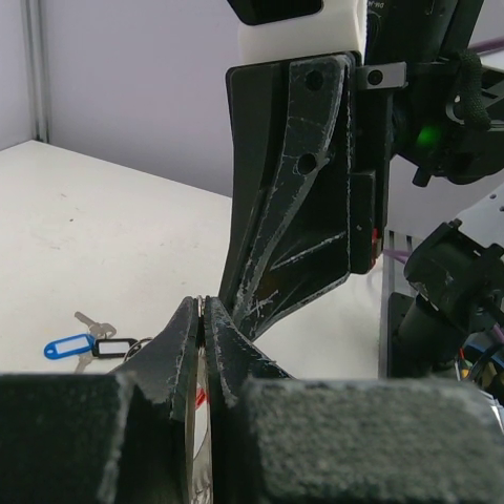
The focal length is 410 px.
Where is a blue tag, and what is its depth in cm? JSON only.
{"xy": [79, 343], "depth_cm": 40.4}
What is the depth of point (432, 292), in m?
0.40
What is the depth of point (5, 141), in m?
0.80
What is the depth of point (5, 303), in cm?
43.8
